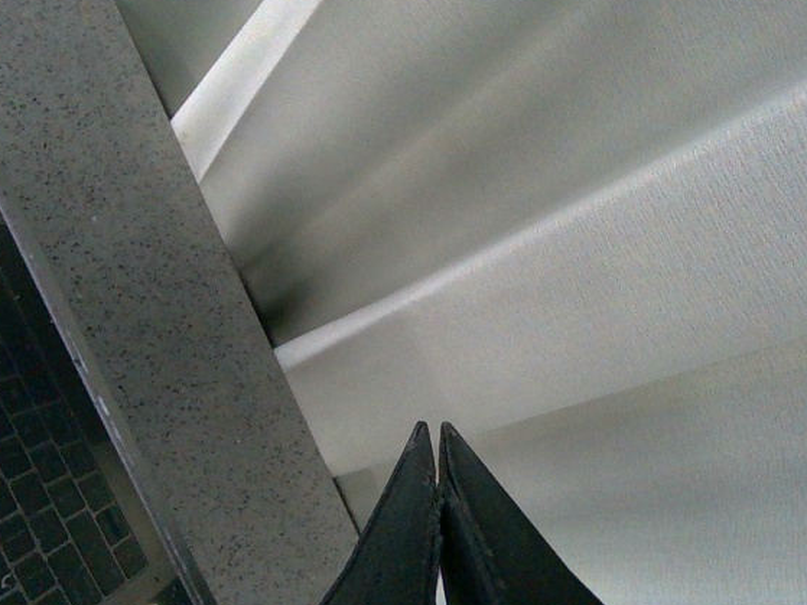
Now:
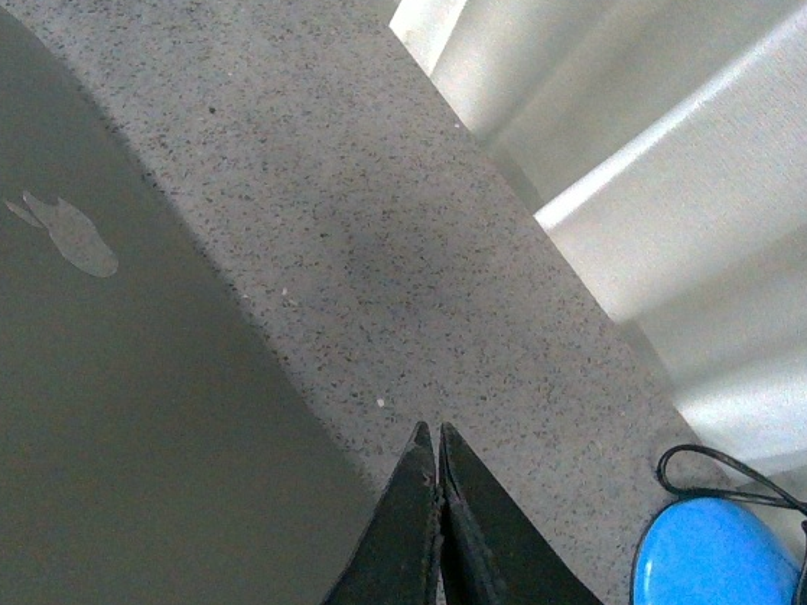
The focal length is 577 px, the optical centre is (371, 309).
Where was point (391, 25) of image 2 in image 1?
[172, 121]
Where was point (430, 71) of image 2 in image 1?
[200, 178]
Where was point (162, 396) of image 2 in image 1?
out of view
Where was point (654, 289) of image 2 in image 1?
[367, 453]
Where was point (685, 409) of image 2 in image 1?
hidden
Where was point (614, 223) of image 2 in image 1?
[337, 382]
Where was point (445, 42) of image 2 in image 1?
[214, 157]
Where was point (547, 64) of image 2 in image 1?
[312, 205]
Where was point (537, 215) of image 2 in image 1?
[278, 351]
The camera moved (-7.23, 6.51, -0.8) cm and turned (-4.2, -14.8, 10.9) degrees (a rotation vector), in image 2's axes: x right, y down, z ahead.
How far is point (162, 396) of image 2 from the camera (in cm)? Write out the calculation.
Match in image 1: out of view, so can't triangulate
Estimated depth ~ 23.7 cm
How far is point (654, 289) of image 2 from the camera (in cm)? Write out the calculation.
Match in image 1: (367, 453)
Lens distortion: small
With the camera's turn undone = (367, 453) rotated by (4.2, 14.8, -10.9) degrees = (542, 397)
Disparity in x = 542 - 654 = -112 px
Pixels from centre = 542 - 371 = 171 px
Depth = (focal length * move right - pixels from centre * move ahead) / disparity = (577 * (-7.23) - 171 * (-0.8)) / (-112) = (-4171.71 - (-136.8)) / (-112) = -4034.91 / (-112) = 36.0 cm
